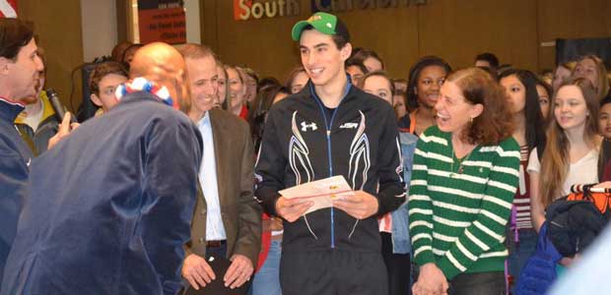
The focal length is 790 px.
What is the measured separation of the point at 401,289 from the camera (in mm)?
4402

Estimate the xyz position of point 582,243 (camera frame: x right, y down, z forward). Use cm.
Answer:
(127, 44, 363)

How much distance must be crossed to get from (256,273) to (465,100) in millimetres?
1470

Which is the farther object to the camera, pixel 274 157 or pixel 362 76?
pixel 362 76

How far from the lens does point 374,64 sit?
5938 millimetres

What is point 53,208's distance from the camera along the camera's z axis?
96.7 inches

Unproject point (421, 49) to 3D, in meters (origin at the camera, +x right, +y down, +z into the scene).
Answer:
(1.71, -1.45, 11.76)

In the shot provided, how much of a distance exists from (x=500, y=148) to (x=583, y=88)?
3.29ft

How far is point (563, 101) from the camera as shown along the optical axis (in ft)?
15.6

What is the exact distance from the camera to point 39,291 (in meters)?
2.41

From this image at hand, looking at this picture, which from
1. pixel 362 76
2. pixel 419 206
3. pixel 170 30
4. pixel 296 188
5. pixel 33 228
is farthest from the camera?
pixel 170 30

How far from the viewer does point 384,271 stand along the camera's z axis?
369cm

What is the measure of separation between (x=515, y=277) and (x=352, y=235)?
1651 millimetres

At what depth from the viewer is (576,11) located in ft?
35.8

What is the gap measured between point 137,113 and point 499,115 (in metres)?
2.35

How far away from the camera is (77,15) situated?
923 cm

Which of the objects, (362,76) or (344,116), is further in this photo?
(362,76)

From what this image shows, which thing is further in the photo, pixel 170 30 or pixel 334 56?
pixel 170 30

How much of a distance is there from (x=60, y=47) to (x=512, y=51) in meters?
6.08

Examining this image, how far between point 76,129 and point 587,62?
5710mm

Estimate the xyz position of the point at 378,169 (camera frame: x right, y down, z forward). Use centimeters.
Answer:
(35, 11, 381)

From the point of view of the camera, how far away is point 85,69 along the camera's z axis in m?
5.96

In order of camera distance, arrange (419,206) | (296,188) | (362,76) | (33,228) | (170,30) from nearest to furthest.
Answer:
(33,228), (296,188), (419,206), (362,76), (170,30)
